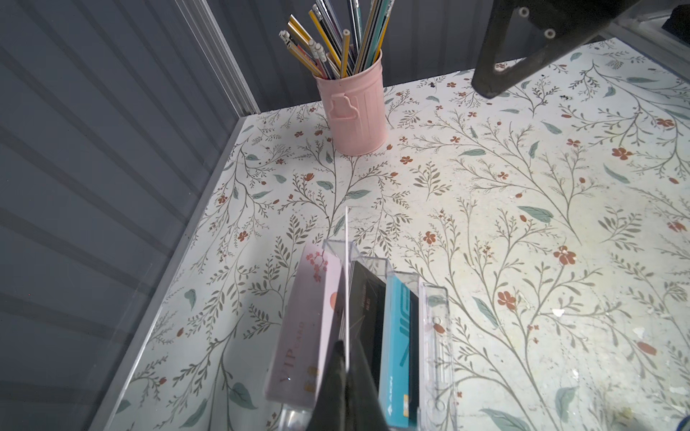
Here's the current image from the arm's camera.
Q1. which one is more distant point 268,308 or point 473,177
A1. It would be point 473,177.

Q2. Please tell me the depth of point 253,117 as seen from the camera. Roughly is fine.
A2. Depth: 0.53m.

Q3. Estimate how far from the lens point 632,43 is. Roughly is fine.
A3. Around 0.40m.

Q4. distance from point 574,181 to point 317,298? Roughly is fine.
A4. Looks like 0.32m.

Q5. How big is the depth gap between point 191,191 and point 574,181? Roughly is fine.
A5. It's 0.14m deeper.

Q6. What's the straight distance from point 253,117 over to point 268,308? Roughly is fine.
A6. Looks like 0.41m.

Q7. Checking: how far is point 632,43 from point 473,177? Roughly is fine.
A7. It's about 0.39m.

